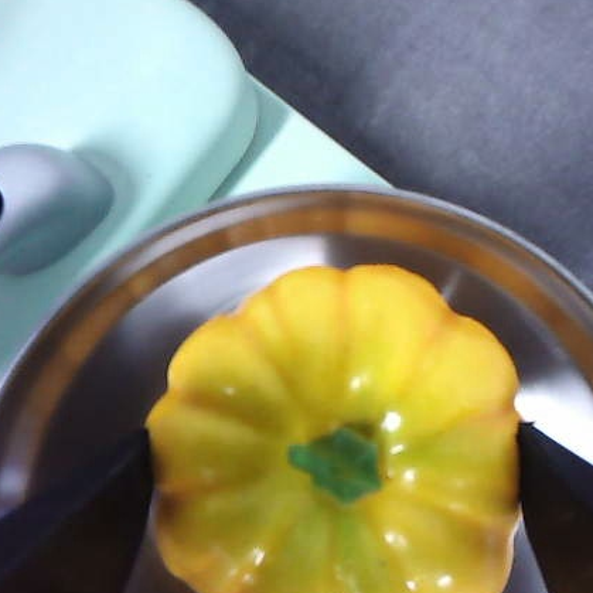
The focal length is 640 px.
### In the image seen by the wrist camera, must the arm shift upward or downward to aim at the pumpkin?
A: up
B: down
A

